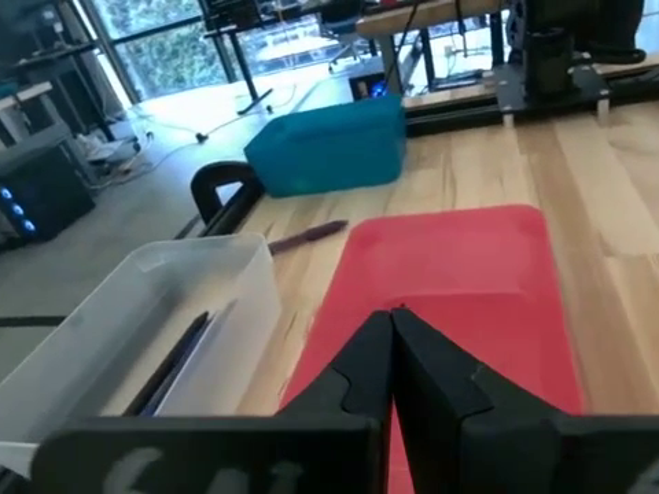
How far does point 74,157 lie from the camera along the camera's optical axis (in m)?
3.268

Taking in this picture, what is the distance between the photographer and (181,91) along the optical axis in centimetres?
455.8

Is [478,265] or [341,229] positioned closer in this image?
[478,265]

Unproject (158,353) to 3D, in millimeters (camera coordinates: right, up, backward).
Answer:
(-136, -85, -357)

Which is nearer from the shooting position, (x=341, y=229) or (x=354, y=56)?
(x=341, y=229)

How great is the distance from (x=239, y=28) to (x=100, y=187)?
5.654ft

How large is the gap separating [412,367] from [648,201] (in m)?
0.382

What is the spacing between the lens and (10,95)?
3.167 m

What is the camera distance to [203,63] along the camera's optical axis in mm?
4356

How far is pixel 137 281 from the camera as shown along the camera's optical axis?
14.81 inches

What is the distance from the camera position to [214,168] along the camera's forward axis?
58.4 cm

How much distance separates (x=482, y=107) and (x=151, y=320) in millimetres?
480

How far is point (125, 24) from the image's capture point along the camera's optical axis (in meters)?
4.262

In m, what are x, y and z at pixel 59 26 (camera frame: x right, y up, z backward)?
(-2.327, 1.902, -3.909)

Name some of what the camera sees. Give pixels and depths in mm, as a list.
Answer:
- red bin (453, 297): 326 mm

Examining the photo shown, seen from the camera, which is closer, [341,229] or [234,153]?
[341,229]

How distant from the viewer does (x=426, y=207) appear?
450mm

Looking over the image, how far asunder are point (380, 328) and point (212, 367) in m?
0.199
